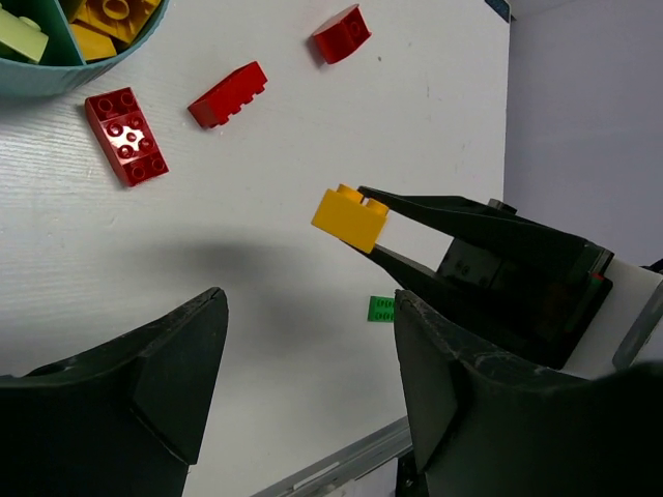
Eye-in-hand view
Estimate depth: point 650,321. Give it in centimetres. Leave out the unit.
16.1

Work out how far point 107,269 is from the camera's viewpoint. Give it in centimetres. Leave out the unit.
29.8

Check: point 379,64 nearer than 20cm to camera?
No

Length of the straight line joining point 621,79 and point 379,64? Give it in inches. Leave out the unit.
19.0

